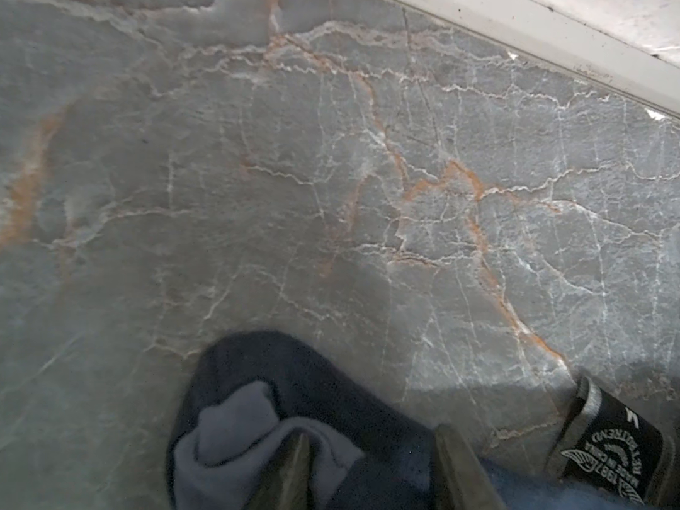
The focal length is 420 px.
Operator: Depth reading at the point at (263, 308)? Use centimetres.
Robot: 10.4
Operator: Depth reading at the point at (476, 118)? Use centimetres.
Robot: 12.3
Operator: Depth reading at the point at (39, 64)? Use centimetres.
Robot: 9.2
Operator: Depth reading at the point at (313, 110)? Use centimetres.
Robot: 10.9
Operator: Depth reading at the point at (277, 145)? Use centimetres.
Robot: 10.6
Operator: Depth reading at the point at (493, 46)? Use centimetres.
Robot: 12.6
